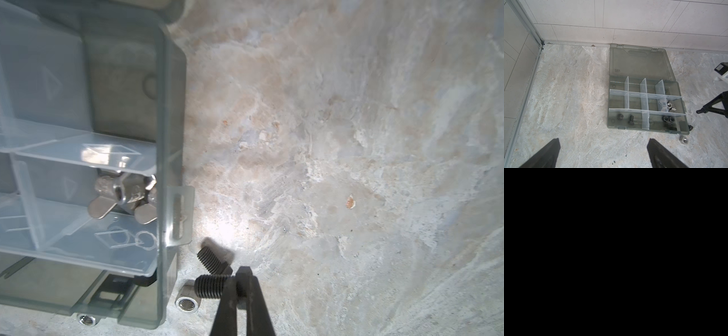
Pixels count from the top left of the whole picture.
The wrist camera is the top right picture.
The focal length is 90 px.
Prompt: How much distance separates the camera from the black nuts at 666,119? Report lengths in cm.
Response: In camera coordinates, the black nuts at 666,119 has a depth of 41.3 centimetres.

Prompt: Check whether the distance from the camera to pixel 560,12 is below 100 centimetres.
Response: yes

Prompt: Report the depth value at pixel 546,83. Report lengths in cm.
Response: The camera is separated from pixel 546,83 by 38.1 centimetres.

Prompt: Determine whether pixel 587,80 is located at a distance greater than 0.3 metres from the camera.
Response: yes

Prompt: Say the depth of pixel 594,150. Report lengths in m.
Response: Along the camera's viewing axis, pixel 594,150 is 0.322 metres out.

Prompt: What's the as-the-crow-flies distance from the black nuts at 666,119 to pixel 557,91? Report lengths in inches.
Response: Taking depth into account, the black nuts at 666,119 and pixel 557,91 are 18.7 inches apart.

